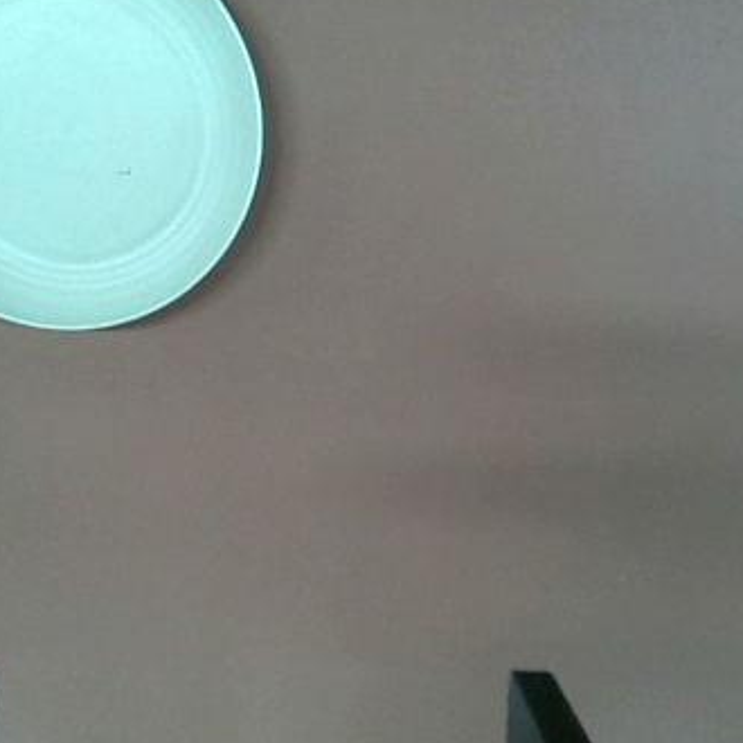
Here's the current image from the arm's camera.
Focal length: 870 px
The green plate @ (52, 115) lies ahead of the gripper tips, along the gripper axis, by 0.36 m.
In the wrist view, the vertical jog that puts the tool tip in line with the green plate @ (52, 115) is 0.16 m up.
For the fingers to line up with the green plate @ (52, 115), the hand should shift 0.14 m left.
